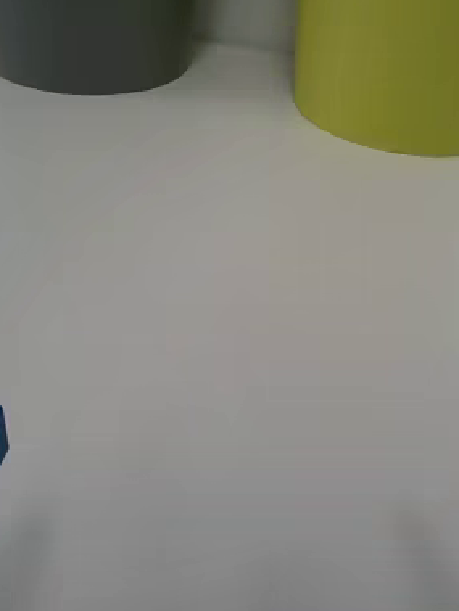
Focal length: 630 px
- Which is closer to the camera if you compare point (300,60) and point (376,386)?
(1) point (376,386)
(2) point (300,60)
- (1)
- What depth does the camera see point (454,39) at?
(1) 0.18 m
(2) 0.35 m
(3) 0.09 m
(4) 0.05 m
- (2)
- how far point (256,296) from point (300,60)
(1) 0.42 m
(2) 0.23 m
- (2)
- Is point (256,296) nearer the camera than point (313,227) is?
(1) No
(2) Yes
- (2)
